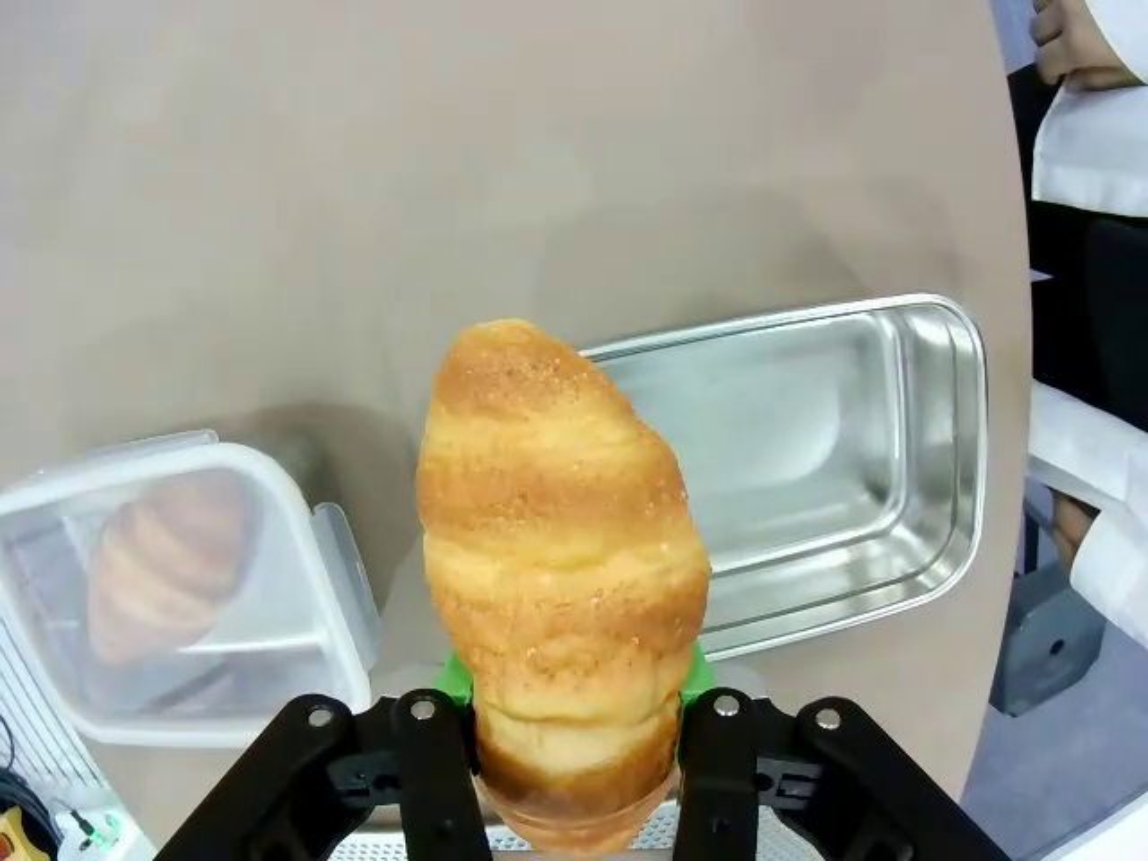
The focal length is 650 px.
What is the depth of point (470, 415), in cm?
10.5
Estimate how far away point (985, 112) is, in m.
0.23
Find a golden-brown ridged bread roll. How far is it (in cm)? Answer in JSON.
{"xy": [556, 576], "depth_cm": 9.9}
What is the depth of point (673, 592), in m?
0.10
